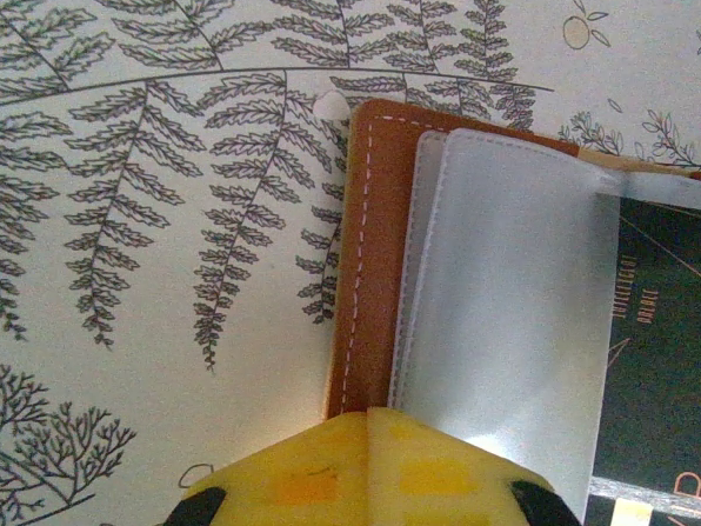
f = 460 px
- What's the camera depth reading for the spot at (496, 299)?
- 9.6 centimetres
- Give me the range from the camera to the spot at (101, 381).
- 7.9 centimetres
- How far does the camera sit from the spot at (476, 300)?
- 9.5 centimetres
